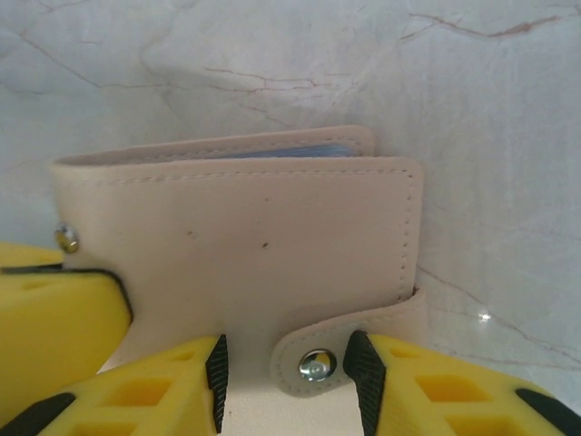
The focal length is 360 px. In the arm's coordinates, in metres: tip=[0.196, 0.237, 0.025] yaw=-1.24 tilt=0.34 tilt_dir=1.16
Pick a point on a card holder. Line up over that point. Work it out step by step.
Card holder: at (265, 252)
Going straight down, the gripper lands at: (291, 353)
Offset right in the image ≈ -0.005 m
Offset up in the image ≈ 0.029 m
Image right, in the arm's axes = (cos(yaw), sin(yaw)) = (cos(-1.24), sin(-1.24)) = (0.325, -0.946)
Image up, in the arm's axes = (-sin(yaw), cos(yaw)) = (0.946, 0.325)
Move = offset right × image right + offset up × image up = -0.005 × (0.325, -0.946) + 0.029 × (0.946, 0.325) = (0.026, 0.014) m
Target = tip + move = (0.196, 0.237) + (0.026, 0.014) = (0.222, 0.251) m
Distance to move = √(0.026² + 0.014²) = 0.030 m
Lined up before moving (within 0.02 m)? 0.030 ≥ 0.02, so no
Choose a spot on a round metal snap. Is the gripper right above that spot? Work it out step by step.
Round metal snap: at (318, 367)
Going straight down, the gripper lands at: (291, 353)
Offset right in the image ≈ 0.007 m
Offset up in the image ≈ -0.001 m
Image right, in the arm's axes = (cos(yaw), sin(yaw)) = (cos(-1.24), sin(-1.24)) = (0.325, -0.946)
Image up, in the arm's axes = (-sin(yaw), cos(yaw)) = (0.946, 0.325)
Move = offset right × image right + offset up × image up = 0.007 × (0.325, -0.946) + (-0.001) × (0.946, 0.325) = (0.001, -0.007) m
Target = tip + move = (0.196, 0.237) + (0.001, -0.007) = (0.197, 0.230) m
Distance to move = √(0.001² + (-0.007)²) = 0.007 m
Lined up (within 0.02 m)? 0.007 < 0.02, so yes
